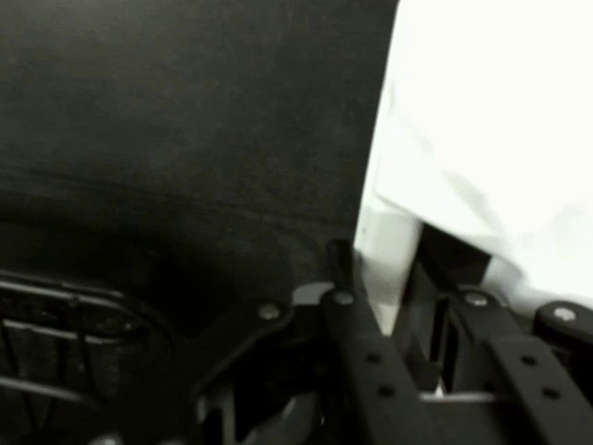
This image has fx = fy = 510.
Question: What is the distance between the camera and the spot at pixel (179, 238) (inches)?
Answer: 7.8 inches

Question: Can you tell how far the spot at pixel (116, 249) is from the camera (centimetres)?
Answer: 17.2 centimetres

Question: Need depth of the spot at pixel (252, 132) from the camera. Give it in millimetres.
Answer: 170 millimetres

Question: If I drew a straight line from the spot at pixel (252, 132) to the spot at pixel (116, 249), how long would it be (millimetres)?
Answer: 61 millimetres

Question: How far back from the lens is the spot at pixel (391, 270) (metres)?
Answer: 0.151 metres

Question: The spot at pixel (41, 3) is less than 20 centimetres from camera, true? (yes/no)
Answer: yes

